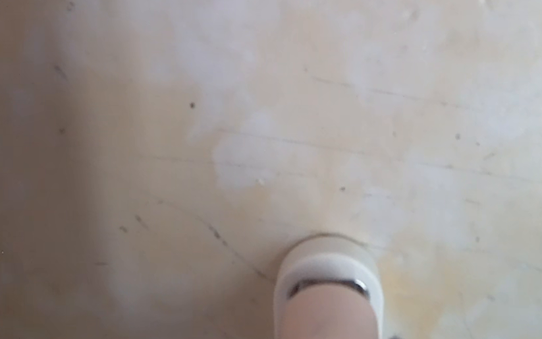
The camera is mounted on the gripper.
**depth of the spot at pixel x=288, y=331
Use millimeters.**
Approximately 99mm

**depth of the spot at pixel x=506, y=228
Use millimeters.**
Approximately 108mm

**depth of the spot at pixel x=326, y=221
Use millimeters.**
Approximately 114mm

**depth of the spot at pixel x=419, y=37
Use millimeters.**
Approximately 93mm

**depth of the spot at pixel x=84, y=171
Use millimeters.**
Approximately 118mm

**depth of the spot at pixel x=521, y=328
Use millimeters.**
Approximately 119mm

